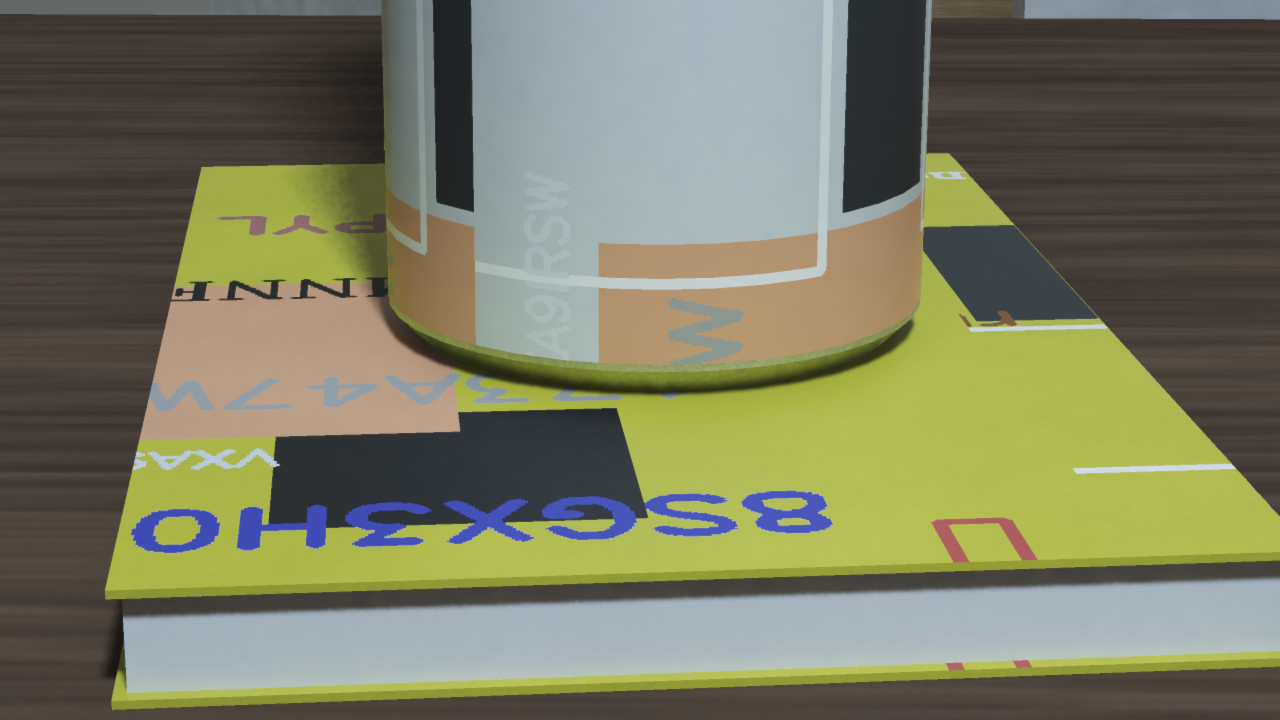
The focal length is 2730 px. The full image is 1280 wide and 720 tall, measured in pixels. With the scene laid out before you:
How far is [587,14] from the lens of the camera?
0.333 meters

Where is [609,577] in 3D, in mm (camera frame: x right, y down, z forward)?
(-3, 23, 292)

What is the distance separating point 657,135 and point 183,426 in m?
0.069

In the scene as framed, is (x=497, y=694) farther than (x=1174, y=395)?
No

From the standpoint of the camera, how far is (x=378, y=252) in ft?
1.363

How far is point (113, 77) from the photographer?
1.994 feet

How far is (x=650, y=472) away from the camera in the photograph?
322mm

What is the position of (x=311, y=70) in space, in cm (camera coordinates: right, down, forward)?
(-7.4, -6.5, 61.6)

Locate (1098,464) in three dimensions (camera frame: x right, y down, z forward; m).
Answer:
(0.055, 0.012, 0.325)

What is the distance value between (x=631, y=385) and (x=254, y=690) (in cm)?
7.7

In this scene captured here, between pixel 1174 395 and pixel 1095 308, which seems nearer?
pixel 1174 395

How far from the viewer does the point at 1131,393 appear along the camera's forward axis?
0.351m

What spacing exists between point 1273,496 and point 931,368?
4.7 centimetres

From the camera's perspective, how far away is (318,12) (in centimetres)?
478.2

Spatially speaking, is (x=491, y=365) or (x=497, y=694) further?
(x=491, y=365)

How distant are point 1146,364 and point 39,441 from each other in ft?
0.533

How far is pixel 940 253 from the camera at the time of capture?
41.7 cm

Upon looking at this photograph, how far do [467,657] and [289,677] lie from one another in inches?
0.76

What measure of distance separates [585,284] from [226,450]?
0.163 ft

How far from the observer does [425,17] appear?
0.347 metres

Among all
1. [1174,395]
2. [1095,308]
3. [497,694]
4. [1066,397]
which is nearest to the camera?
[497,694]

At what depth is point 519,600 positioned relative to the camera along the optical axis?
29.4cm

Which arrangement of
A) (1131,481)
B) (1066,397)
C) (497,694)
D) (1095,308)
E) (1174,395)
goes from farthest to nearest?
1. (1095,308)
2. (1174,395)
3. (1066,397)
4. (1131,481)
5. (497,694)
